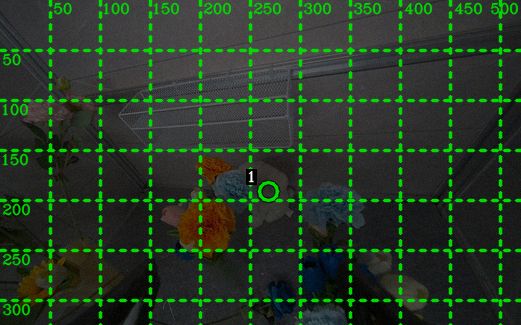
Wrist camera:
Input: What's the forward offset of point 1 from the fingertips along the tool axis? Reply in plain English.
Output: It's 35.0 cm.
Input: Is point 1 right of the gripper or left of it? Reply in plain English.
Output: Point 1? right.
